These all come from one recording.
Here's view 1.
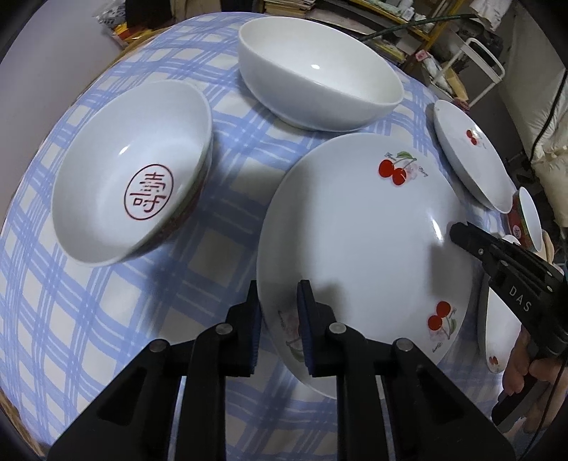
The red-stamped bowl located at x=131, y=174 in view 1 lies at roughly thirteen centimetres from the camera.
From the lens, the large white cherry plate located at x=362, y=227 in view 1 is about fifteen centimetres away.
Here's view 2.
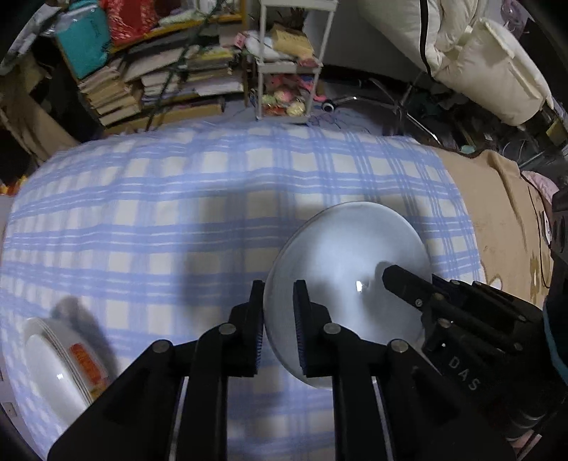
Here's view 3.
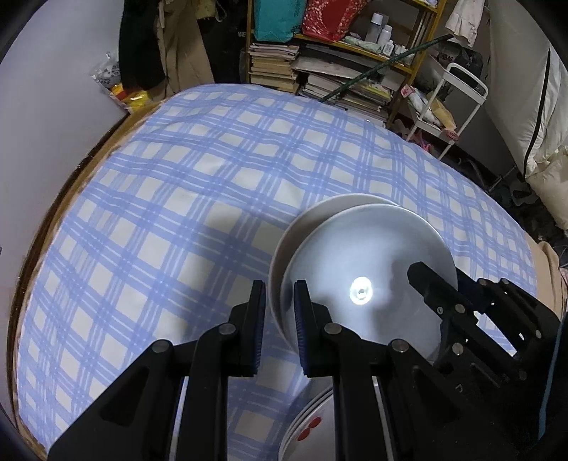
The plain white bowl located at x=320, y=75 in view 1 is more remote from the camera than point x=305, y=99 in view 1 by six centimetres.
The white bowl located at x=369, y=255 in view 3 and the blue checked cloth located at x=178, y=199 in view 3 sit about nineteen centimetres from each other.
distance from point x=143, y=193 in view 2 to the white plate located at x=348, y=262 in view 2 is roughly twenty-two centimetres
